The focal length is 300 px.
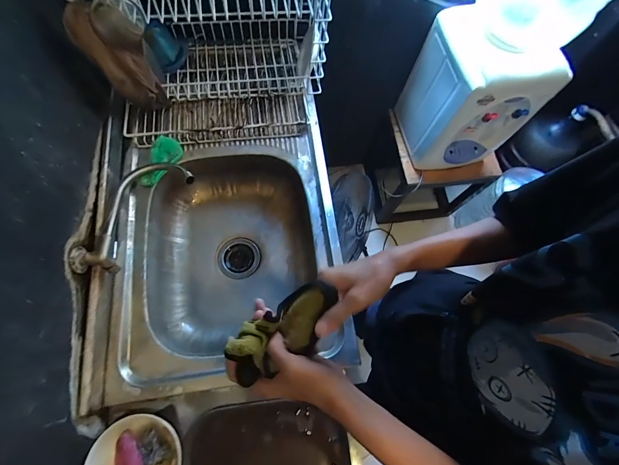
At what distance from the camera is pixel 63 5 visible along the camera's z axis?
526 mm

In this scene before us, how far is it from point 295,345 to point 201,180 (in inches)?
25.02

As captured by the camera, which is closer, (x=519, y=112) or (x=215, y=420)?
(x=215, y=420)

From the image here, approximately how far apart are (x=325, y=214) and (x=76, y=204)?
0.50 metres

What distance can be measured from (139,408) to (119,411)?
0.04 metres

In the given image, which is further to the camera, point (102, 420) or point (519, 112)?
point (519, 112)

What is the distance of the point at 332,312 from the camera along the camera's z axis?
33.0 centimetres

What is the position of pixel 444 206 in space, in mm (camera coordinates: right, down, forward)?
(706, -134, 1567)

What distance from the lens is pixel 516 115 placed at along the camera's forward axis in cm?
91.8

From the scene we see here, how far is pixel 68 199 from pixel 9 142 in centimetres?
13.1

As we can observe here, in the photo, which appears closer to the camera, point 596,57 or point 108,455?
point 108,455

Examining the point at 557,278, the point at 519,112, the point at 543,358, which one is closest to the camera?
the point at 557,278

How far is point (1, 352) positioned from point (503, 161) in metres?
1.67

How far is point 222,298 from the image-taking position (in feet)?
2.48

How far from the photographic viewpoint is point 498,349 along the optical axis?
321mm

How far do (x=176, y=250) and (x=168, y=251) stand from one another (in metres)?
0.02

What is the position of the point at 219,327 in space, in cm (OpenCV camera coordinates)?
(-21.3, 22.5, 71.1)

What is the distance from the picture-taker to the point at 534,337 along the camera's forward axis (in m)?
0.29

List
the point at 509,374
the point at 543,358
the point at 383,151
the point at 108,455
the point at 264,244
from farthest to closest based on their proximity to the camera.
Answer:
the point at 383,151, the point at 264,244, the point at 108,455, the point at 509,374, the point at 543,358

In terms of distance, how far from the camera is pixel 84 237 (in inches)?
21.90

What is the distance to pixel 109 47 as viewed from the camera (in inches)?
22.35

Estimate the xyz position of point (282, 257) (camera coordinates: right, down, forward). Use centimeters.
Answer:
(-7.2, 6.9, 81.5)

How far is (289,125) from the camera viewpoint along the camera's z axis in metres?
0.77
